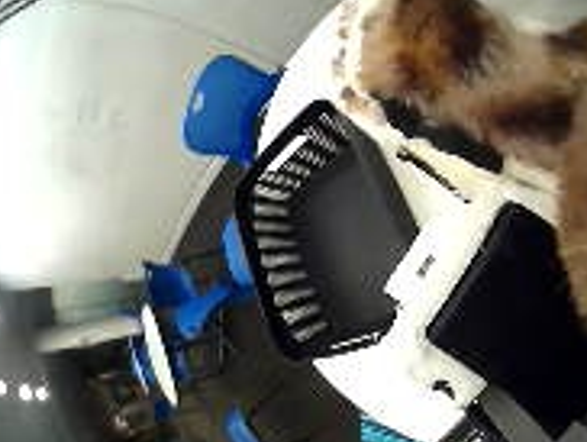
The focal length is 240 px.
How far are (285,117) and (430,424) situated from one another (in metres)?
0.773

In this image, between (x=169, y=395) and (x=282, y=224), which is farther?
(x=169, y=395)

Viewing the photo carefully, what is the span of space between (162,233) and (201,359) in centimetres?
190.9

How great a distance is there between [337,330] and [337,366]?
87 millimetres

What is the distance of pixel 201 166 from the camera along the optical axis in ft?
9.361

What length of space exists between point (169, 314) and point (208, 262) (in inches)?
75.80

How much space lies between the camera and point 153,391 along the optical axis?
14.652 feet

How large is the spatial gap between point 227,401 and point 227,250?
252.0 cm

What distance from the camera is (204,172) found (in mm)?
2948

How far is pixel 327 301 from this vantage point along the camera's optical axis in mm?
487

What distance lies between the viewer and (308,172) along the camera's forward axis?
556 mm

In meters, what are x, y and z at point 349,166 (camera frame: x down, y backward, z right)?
(-0.110, -0.471, 0.107)

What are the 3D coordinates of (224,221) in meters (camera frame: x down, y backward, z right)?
(-0.012, -2.733, -0.763)

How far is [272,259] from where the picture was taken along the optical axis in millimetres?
628

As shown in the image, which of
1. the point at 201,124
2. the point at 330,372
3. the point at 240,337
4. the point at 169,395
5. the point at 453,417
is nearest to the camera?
the point at 453,417

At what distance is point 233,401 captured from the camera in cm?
255.3

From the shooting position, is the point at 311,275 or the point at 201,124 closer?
the point at 311,275

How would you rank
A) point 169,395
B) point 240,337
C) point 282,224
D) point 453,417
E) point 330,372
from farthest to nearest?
point 240,337, point 169,395, point 282,224, point 330,372, point 453,417

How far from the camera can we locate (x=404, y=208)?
339 mm

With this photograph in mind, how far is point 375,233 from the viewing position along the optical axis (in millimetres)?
414

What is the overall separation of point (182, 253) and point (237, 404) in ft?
7.738

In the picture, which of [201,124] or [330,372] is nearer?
[330,372]

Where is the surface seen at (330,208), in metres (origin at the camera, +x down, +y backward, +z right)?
(-0.028, -0.501, 0.075)
